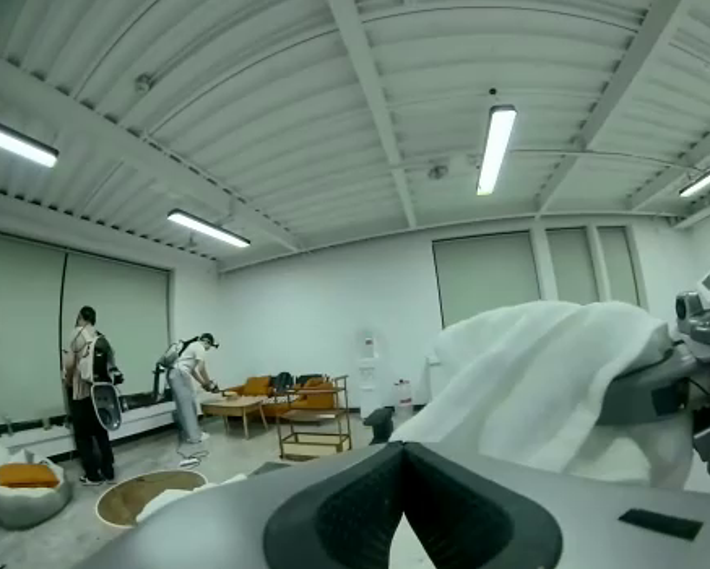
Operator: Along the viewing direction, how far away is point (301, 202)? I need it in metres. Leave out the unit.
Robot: 3.126
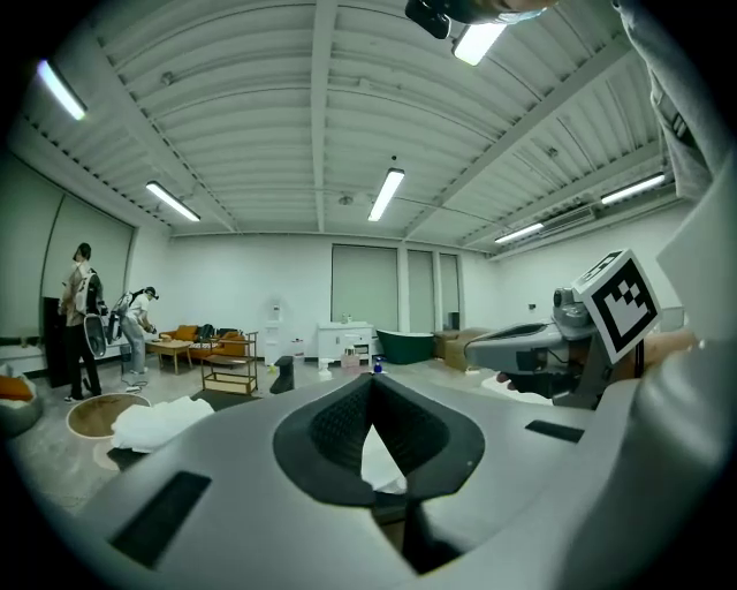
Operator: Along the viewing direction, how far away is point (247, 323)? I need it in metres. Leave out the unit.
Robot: 3.045
